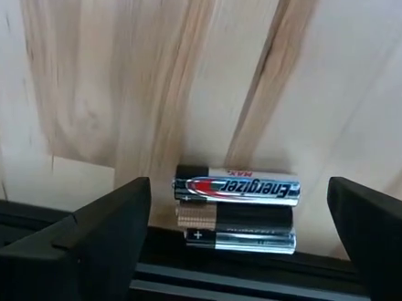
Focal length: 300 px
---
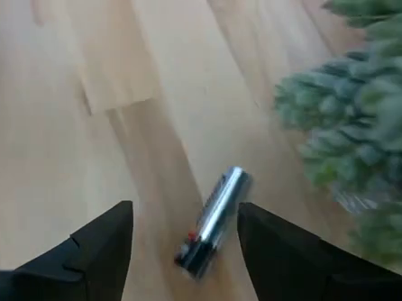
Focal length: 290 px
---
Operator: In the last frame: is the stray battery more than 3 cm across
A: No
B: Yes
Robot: A
